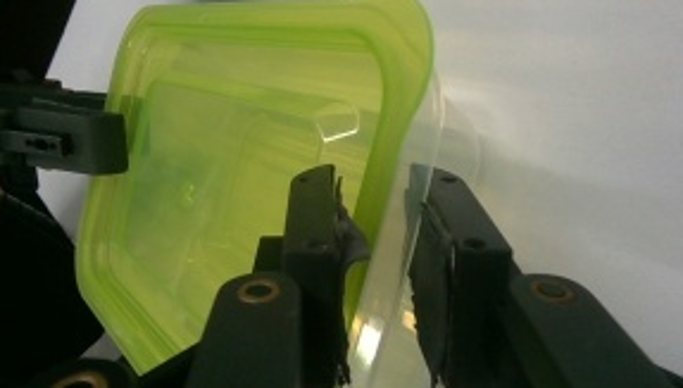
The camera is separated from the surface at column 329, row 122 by five inches.
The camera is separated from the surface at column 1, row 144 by seven inches.
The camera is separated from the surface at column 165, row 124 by eight inches.
